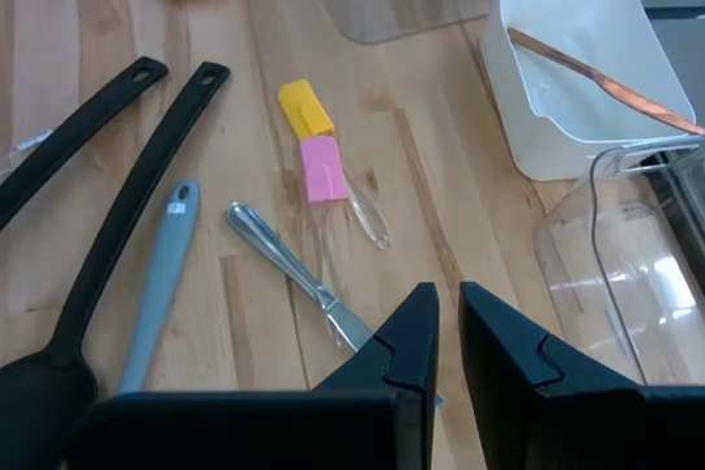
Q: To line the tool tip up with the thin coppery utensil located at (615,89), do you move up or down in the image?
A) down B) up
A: B
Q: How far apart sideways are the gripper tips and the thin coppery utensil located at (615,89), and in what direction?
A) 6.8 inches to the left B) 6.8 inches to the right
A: B
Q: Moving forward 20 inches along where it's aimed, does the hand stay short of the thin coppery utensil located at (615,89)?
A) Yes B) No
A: B
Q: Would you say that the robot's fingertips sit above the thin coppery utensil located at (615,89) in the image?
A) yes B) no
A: B
